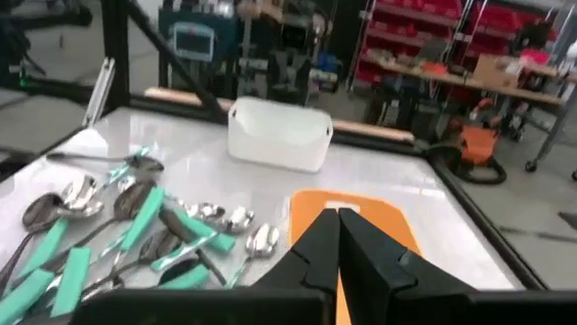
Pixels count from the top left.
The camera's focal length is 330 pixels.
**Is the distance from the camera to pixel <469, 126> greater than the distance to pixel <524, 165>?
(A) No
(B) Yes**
(A) No

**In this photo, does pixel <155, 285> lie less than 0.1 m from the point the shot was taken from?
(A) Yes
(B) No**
(B) No

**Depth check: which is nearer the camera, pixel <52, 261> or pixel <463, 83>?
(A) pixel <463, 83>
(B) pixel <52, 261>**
(B) pixel <52, 261>

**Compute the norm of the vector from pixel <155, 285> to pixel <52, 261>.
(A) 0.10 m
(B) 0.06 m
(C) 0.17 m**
(A) 0.10 m

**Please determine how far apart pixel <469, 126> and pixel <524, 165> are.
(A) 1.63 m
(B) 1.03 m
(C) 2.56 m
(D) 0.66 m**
(B) 1.03 m

